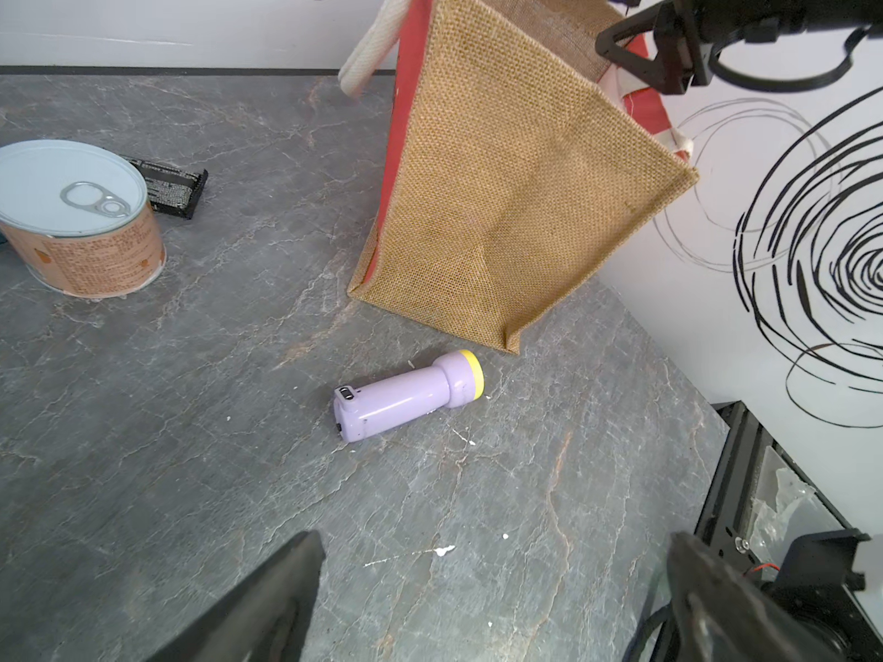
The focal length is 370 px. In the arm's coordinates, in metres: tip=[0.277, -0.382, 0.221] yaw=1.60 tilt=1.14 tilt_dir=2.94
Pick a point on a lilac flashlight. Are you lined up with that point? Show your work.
Lilac flashlight: at (407, 396)
Going straight down, the gripper lands at: (355, 590)
Error right in the image ~ 0.009 m
Error up in the image ~ 0.122 m
Image right, in the arm's axes = (cos(yaw), sin(yaw)) = (cos(1.60), sin(1.60)) = (-0.029, 1.000)
Image up, in the arm's axes = (-sin(yaw), cos(yaw)) = (-1.000, -0.029)
Move = error right * image right + error up * image up = 0.009 * (-0.029, 1.000) + 0.122 * (-1.000, -0.029) = (-0.122, 0.005) m
New position = tip + move = (0.277, -0.382) + (-0.122, 0.005) = (0.155, -0.377) m
Distance to move = sqrt((-0.122)**2 + 0.005**2) = 0.122 m
Lined up (within 0.02 m)? 0.122 >= 0.02, so no
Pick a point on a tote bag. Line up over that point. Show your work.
Tote bag: at (518, 188)
Going straight down, the gripper lands at: (355, 590)
Error right in the image ~ 0.047 m
Error up in the image ~ 0.241 m
Image right, in the arm's axes = (cos(yaw), sin(yaw)) = (cos(1.60), sin(1.60)) = (-0.029, 1.000)
Image up, in the arm's axes = (-sin(yaw), cos(yaw)) = (-1.000, -0.029)
Move = error right * image right + error up * image up = 0.047 * (-0.029, 1.000) + 0.241 * (-1.000, -0.029) = (-0.242, 0.040) m
New position = tip + move = (0.277, -0.382) + (-0.242, 0.040) = (0.035, -0.342) m
Distance to move = sqrt((-0.242)**2 + 0.040**2) = 0.245 m
Lined up already (within 0.02 m)? 0.245 >= 0.02, so no
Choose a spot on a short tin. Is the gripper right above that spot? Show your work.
Short tin: at (78, 229)
Going straight down, the gripper lands at: (355, 590)
Error right in the image ~ -0.209 m
Error up in the image ~ 0.166 m
Image right, in the arm's axes = (cos(yaw), sin(yaw)) = (cos(1.60), sin(1.60)) = (-0.029, 1.000)
Image up, in the arm's axes = (-sin(yaw), cos(yaw)) = (-1.000, -0.029)
Move = error right * image right + error up * image up = -0.209 * (-0.029, 1.000) + 0.166 * (-1.000, -0.029) = (-0.160, -0.214) m
New position = tip + move = (0.277, -0.382) + (-0.160, -0.214) = (0.117, -0.596) m
Distance to move = sqrt((-0.160)**2 + (-0.214)**2) = 0.267 m
Lined up (within 0.02 m)? 0.267 >= 0.02, so no
